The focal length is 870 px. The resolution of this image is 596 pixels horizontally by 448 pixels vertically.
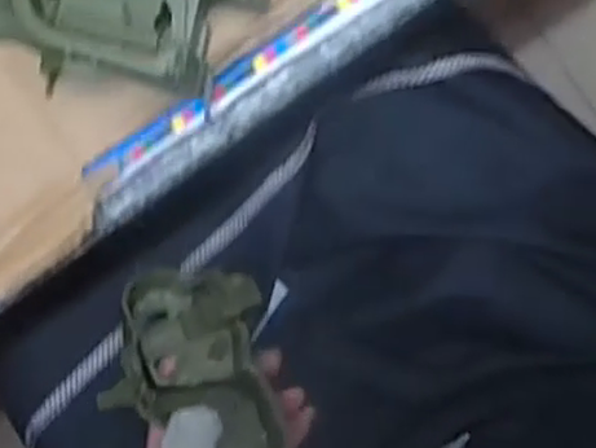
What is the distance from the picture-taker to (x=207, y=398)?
1.395ft

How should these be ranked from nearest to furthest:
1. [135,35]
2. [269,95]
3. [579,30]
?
1. [135,35]
2. [269,95]
3. [579,30]

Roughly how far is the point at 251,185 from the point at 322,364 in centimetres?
10.4

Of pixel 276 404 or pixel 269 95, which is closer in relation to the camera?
pixel 269 95

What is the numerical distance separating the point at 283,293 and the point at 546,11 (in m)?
0.668

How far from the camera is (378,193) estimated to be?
481 millimetres

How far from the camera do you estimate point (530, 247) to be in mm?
455

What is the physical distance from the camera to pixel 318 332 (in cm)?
48.1

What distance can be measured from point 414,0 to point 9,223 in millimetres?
184

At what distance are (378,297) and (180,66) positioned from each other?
21.2 cm

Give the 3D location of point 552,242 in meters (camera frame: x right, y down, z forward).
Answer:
(0.129, 0.010, 0.450)

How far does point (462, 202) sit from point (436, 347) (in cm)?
7.8

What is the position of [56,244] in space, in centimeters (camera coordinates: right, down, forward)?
(-9.7, 0.8, 34.7)

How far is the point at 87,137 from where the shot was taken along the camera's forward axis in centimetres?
34.7

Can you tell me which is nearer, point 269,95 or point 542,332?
point 269,95

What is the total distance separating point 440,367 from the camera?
0.454 m

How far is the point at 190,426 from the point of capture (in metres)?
0.374

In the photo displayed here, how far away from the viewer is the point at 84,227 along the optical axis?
0.339 meters

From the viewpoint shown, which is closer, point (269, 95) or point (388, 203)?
point (269, 95)

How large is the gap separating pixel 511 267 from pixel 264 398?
0.144 meters

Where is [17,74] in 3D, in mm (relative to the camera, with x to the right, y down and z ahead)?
(-110, -58, 343)

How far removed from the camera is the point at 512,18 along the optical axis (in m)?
1.047

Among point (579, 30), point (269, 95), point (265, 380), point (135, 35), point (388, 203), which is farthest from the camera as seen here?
point (579, 30)
